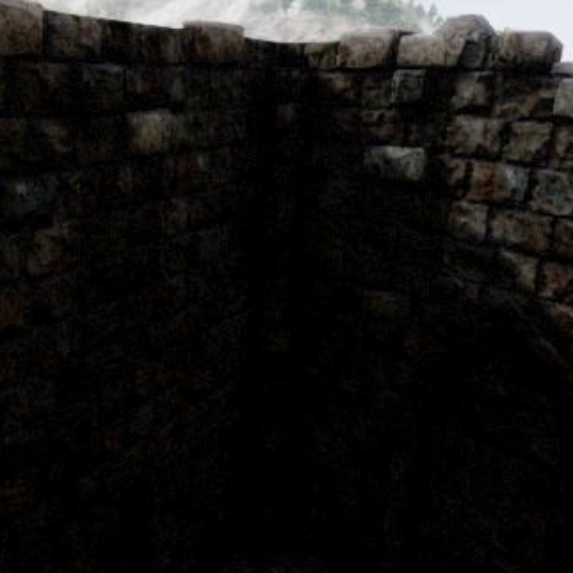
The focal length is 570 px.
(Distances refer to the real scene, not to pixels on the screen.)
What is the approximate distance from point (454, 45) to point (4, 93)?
177 inches

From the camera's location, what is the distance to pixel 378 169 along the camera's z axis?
6.51m

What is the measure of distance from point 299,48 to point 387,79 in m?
1.16

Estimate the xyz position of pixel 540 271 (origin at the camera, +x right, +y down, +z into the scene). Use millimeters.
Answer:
(2489, -207, 6141)

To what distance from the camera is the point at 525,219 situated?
6062 mm

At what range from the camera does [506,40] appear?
562 cm

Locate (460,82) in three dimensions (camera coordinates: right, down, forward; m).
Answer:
(1.79, -2.15, 6.00)

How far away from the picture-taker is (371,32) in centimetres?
623

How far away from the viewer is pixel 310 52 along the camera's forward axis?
21.8ft

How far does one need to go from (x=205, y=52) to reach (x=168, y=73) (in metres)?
0.54

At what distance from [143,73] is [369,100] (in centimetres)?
287

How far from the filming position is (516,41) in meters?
5.59

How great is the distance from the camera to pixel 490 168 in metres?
6.08

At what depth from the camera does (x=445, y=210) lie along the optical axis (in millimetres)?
6398

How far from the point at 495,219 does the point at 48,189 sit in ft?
14.6

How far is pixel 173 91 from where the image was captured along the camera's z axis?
198 inches

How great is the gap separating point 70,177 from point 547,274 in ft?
15.4

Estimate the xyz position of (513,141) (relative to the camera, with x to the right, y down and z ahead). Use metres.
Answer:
(2.24, -1.49, 5.92)
